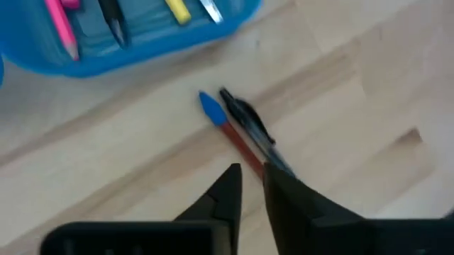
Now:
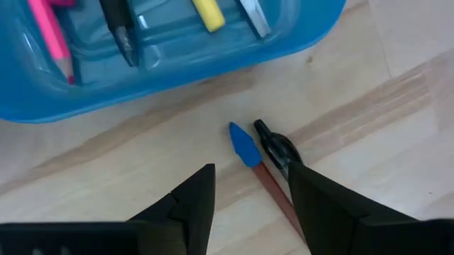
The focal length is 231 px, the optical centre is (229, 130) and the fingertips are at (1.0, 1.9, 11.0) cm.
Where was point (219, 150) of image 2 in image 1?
[193, 116]
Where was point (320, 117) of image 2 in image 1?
[272, 87]
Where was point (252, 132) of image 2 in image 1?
[219, 98]
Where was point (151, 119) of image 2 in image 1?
[138, 92]
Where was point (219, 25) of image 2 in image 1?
[186, 17]
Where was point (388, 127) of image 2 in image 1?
[327, 94]
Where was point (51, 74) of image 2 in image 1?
[61, 56]
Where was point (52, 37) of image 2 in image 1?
[64, 29]
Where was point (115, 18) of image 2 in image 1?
[110, 11]
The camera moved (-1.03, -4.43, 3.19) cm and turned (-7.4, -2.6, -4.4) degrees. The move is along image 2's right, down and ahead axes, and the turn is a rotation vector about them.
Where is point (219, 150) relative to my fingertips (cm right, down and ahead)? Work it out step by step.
Match in image 1: (193, 116)
Lens distortion: small
With the camera's turn undone = (193, 116) rotated by (7.4, 2.6, 4.4) degrees = (205, 83)
Parallax in y = 83 − 150 = -67 px
Pixels from centre = 83 − 130 = -47 px
Depth = (focal length × move down − pixels from centre × move ahead) ÷ parallax = (231 × (-4.43) − (-47) × 3.19) ÷ (-67) = (-1023.33 − (-149.93)) ÷ (-67) = -873.4 ÷ (-67) = 13.0 cm
Right of the camera = (x − centre x) × depth ÷ focal length = (219 − 229) × 13.0 ÷ 231 = -0.6 cm
Down from the camera = (y − centre y) × depth ÷ focal length = (150 − 130) × 13.0 ÷ 231 = 1.1 cm
Offset = (right, down, depth) − fingertips = (-0.6, 1.1, 13.0) − (1.0, 1.9, 11.0) = (-1.6, -0.8, 2.0) cm
Would closing now pinch that exact spot? no
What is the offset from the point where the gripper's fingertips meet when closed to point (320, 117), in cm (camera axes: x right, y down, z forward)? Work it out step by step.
Match in image 1: (272, 87)
Lens distortion: small
With the camera's turn undone = (272, 87) rotated by (7.4, 2.6, 4.4) degrees = (289, 59)
Parallax in y = 59 − 117 = -58 px
Pixels from centre = 59 − 130 = -71 px
Depth = (focal length × move down − pixels from centre × move ahead) ÷ parallax = (231 × (-4.43) − (-71) × 3.19) ÷ (-58) = (-1023.33 − (-226.49)) ÷ (-58) = -796.84 ÷ (-58) = 13.7 cm
Right of the camera = (x − centre x) × depth ÷ focal length = (320 − 229) × 13.7 ÷ 231 = 5.4 cm
Down from the camera = (y − centre y) × depth ÷ focal length = (117 − 130) × 13.7 ÷ 231 = -0.8 cm
Offset = (right, down, depth) − fingertips = (5.4, -0.8, 13.7) − (1.0, 1.9, 11.0) = (4.4, -2.7, 2.7) cm
Would closing now pinch that exact spot? no
